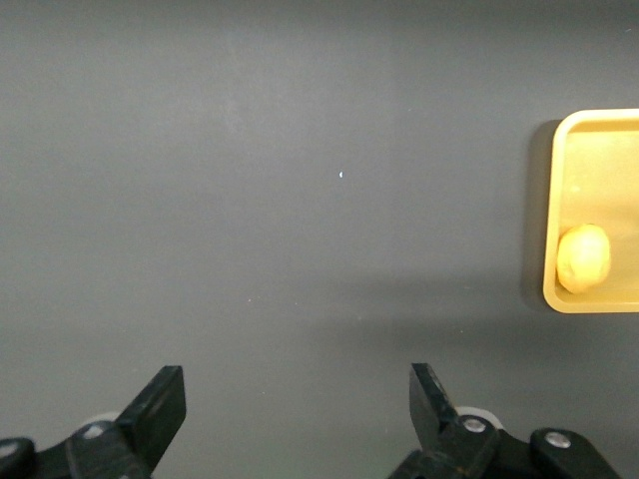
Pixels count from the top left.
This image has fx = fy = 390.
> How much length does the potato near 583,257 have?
~8.6 cm
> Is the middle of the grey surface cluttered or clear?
It is clear apart from a few tiny specks.
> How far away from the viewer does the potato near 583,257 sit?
~47.9 cm
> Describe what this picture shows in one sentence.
A yellow tray holding a rounded yellow object sits at the right edge of a plain grey surface, with black gripper fingers showing along the bottom.
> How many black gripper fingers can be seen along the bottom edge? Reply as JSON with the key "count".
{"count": 2}
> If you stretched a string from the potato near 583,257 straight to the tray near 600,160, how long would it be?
~13.8 cm
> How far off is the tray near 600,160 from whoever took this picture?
~50.7 cm
